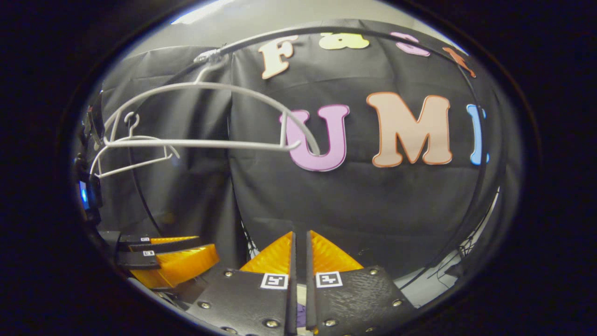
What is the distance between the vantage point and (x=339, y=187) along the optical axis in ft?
1.725

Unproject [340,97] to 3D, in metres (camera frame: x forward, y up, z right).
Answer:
(0.442, 0.293, 0.139)

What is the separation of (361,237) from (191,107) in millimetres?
943

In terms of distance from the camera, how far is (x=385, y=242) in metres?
0.482

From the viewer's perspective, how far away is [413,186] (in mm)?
409

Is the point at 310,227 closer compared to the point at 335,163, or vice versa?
the point at 335,163

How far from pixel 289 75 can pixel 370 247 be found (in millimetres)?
884

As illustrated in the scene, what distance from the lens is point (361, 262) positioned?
21.04 inches

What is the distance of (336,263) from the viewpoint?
7.8cm

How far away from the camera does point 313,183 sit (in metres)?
0.560

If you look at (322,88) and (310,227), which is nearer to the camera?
(322,88)

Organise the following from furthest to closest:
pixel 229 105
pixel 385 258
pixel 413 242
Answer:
pixel 229 105 → pixel 385 258 → pixel 413 242

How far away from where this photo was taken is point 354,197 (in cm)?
51.1

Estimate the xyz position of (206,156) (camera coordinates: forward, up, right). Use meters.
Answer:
(0.578, 0.083, -0.427)

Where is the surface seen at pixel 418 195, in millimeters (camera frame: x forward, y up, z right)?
(405, -96, 423)

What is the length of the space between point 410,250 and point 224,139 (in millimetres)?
1047

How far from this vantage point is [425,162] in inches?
14.61

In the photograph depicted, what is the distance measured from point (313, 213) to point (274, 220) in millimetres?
202

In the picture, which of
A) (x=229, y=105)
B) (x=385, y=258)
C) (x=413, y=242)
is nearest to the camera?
(x=413, y=242)

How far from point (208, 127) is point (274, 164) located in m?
0.362

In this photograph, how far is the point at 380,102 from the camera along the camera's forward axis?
1.249 feet

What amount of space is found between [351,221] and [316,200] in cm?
16.8

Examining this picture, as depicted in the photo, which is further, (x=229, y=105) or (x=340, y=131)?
(x=229, y=105)
